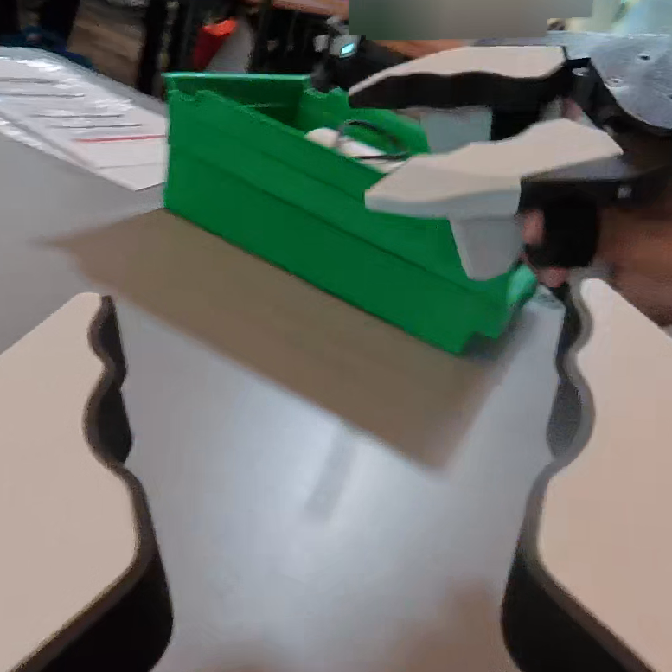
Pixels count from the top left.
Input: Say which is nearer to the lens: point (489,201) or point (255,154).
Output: point (489,201)
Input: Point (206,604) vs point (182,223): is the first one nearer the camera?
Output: yes
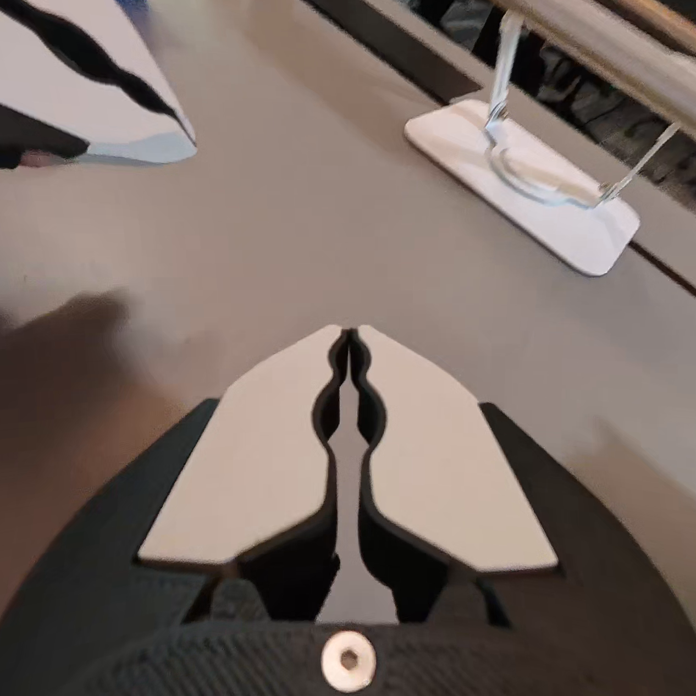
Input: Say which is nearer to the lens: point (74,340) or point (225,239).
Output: point (74,340)
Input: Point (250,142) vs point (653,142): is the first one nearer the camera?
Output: yes
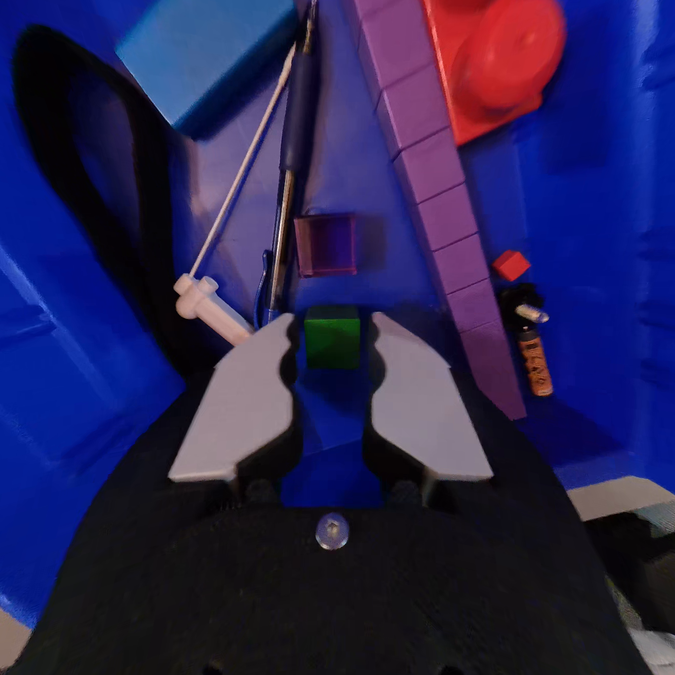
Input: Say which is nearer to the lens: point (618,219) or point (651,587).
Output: point (618,219)
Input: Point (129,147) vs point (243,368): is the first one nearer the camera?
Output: no
